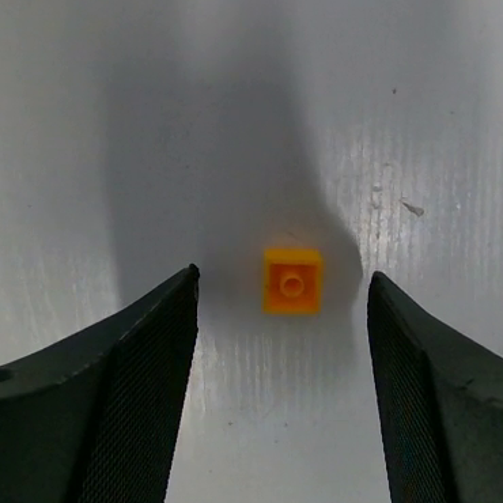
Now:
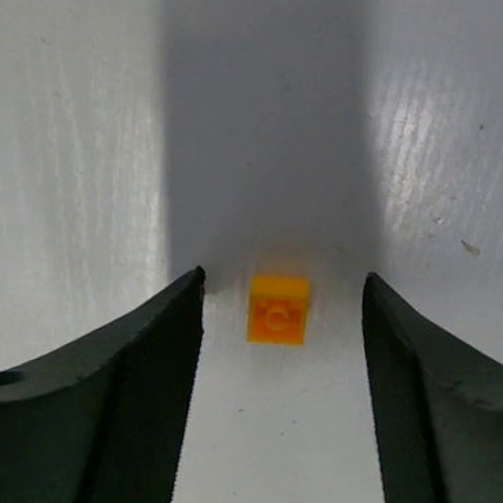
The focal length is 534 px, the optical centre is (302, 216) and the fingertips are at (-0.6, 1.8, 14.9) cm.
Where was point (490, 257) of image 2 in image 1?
[433, 215]
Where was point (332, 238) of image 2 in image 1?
[282, 223]
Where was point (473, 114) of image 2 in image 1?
[387, 84]
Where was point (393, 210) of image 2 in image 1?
[332, 184]
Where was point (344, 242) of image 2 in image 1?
[294, 224]
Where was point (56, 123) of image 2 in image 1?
out of view
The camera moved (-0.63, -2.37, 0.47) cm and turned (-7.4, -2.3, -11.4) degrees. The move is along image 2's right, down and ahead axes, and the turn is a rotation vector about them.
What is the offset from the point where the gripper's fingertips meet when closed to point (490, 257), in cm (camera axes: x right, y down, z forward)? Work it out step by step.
Match in image 1: (433, 215)
Lens distortion: small
Corrected for the turn = (433, 215) rotated by (7.4, 2.3, 11.4) degrees = (461, 174)
Disparity in y = 174 - 257 = -83 px
Pixels from centre = 174 - 216 = -42 px
Depth = (focal length × move down - pixels from centre × move ahead) / disparity = (534 × (-2.37) - (-42) × 0.47) / (-83) = (-1265.58 - (-19.74)) / (-83) = -1245.84 / (-83) = 15.0 cm
Right of the camera = (x - centre x) × depth / focal length = (490 - 302) × 15.0 / 534 = 5.3 cm
Down from the camera = (y - centre y) × depth / focal length = (257 - 216) × 15.0 / 534 = 1.2 cm
From the fingertips = (right, down, depth) - fingertips = (5.3, 1.2, 15.0) - (-0.6, 1.8, 14.9) = (5.9, -0.6, 0.1) cm
Between the fingers? no
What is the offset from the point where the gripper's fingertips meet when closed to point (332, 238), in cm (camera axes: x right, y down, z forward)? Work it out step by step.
Match in image 1: (282, 223)
Lens distortion: small
Corrected for the turn = (282, 223) rotated by (7.4, 2.3, 11.4) degrees = (309, 152)
Disparity in y = 152 - 238 = -86 px
Pixels from centre = 152 - 216 = -64 px
Depth = (focal length × move down - pixels from centre × move ahead) / disparity = (534 × (-2.37) - (-64) × 0.47) / (-86) = (-1265.58 - (-30.08)) / (-86) = -1235.5 / (-86) = 14.4 cm
Right of the camera = (x - centre x) × depth / focal length = (332 - 302) × 14.4 / 534 = 0.8 cm
Down from the camera = (y - centre y) × depth / focal length = (238 - 216) × 14.4 / 534 = 0.6 cm
From the fingertips = (right, down, depth) - fingertips = (0.8, 0.6, 14.4) - (-0.6, 1.8, 14.9) = (1.4, -1.2, -0.5) cm
Between the fingers? maybe
